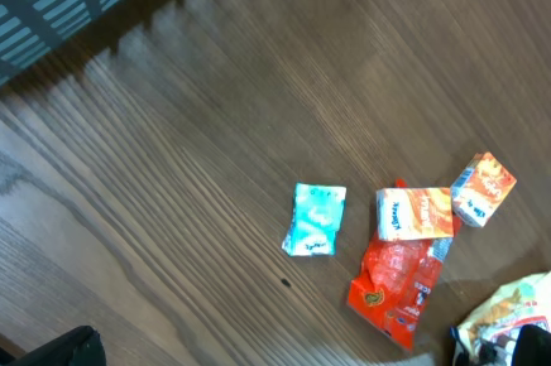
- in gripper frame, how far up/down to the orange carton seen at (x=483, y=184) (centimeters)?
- Down by 11.5 cm
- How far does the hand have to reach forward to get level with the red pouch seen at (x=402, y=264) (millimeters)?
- 289 mm
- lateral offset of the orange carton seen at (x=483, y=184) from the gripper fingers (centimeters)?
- Right by 19.9 cm
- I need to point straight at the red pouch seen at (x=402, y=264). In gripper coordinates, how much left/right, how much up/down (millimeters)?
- Right by 98 mm and down by 176 mm
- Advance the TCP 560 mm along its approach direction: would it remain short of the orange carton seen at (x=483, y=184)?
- No
